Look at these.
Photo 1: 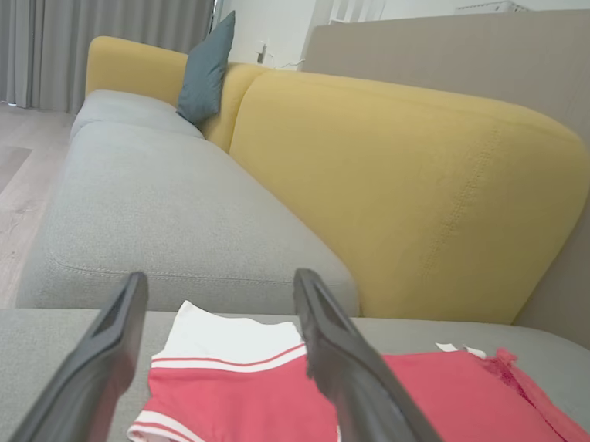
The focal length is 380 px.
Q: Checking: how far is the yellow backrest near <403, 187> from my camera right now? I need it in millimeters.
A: Depth: 712 mm.
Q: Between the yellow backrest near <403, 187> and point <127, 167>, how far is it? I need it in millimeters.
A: They're about 576 mm apart.
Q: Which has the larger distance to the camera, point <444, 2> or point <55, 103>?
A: It's point <55, 103>.
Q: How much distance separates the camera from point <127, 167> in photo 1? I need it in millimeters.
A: 818 mm or so.
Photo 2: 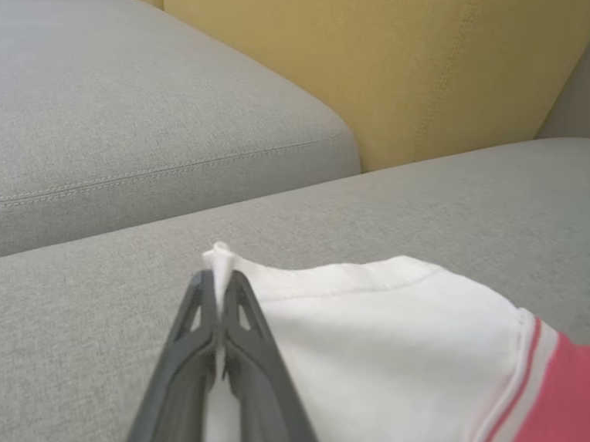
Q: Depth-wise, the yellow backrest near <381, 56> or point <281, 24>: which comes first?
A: The yellow backrest near <381, 56> is closer to the camera.
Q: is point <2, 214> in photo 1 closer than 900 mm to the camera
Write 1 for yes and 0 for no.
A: 0
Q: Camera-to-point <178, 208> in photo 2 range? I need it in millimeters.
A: It's 419 mm away.
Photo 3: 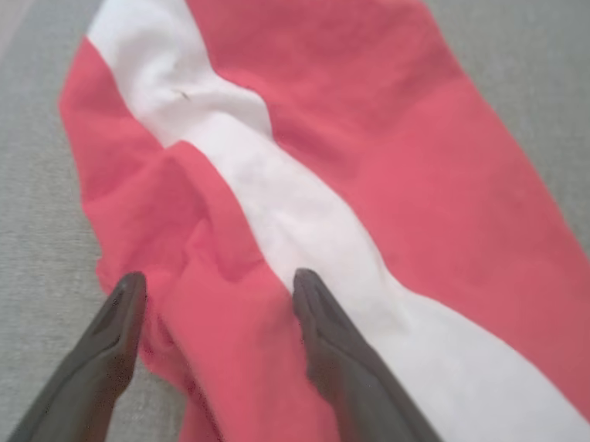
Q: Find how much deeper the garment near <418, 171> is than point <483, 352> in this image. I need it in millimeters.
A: I'd say 48 mm.
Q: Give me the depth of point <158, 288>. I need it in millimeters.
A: Around 104 mm.
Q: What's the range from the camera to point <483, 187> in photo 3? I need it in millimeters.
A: Roughly 142 mm from the viewpoint.
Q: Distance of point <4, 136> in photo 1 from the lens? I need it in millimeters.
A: Point <4, 136> in photo 1 sits about 1972 mm away.
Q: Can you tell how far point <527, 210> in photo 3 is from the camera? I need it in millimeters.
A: About 145 mm.
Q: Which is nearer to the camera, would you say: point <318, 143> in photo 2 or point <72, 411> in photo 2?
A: Point <72, 411> in photo 2, by the look of it.
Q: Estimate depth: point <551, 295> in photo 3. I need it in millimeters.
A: 134 mm, roughly.
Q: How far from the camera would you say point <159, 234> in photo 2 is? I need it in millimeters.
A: I'd estimate 274 mm.
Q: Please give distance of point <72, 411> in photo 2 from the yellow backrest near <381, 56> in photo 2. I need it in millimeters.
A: Approximately 565 mm.
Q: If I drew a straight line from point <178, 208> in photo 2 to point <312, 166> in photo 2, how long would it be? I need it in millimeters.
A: Around 194 mm, point to point.
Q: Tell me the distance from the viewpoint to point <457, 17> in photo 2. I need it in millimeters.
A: 491 mm, roughly.
